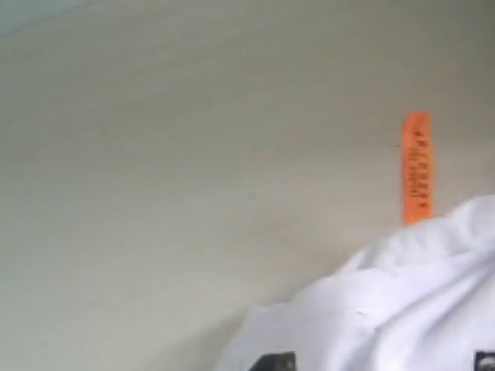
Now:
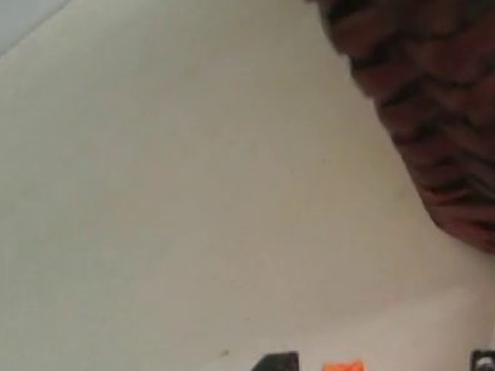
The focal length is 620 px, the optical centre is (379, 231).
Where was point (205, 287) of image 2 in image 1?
[372, 118]
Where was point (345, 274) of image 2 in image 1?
[472, 125]
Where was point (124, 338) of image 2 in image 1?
[309, 138]
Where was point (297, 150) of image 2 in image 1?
[452, 53]
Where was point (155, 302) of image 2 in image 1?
[335, 122]
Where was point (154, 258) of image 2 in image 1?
[338, 97]
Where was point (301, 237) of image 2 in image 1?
[446, 101]
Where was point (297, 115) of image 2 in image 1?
[456, 33]
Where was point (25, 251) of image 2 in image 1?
[240, 78]
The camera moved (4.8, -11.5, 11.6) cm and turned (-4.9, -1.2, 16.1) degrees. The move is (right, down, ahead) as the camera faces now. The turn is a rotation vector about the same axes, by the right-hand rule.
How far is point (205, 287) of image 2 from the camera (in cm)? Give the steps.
Same point in image 1: (372, 118)
Lens distortion: small
With the camera's turn undone = (372, 118) rotated by (4.9, 1.2, -16.1) degrees = (346, 68)
Shift in y = 68 - 287 = -219 px
Pixels from centre = 68 - 231 = -163 px
Depth = (focal length * move down - pixels from centre * move ahead) / shift = (620 * (-11.5) - (-163) * 11.6) / (-219) = (-7130 - (-1890.8)) / (-219) = -5239.2 / (-219) = 23.9 cm
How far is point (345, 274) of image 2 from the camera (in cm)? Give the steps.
Same point in image 1: (472, 125)
Lens distortion: small
With the camera's turn undone = (472, 125) rotated by (4.9, 1.2, -16.1) degrees = (446, 46)
Shift in y = 46 - 274 = -228 px
Pixels from centre = 46 - 231 = -185 px
Depth = (focal length * move down - pixels from centre * move ahead) / shift = (620 * (-11.5) - (-185) * 11.6) / (-228) = (-7130 - (-2146)) / (-228) = -4984 / (-228) = 21.9 cm
